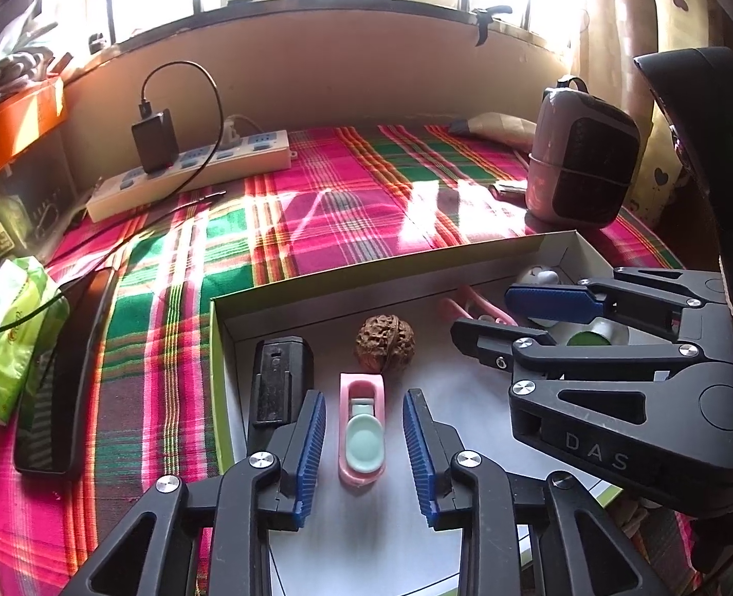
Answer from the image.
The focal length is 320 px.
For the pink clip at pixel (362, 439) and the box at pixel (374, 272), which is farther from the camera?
box

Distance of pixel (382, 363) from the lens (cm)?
13.5

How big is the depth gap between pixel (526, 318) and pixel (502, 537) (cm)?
12.5

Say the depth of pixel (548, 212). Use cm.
24.5

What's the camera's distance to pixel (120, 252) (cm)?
21.8

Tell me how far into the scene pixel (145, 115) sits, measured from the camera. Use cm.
24.3

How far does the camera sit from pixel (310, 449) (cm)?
8.4

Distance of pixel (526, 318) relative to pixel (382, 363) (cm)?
9.7

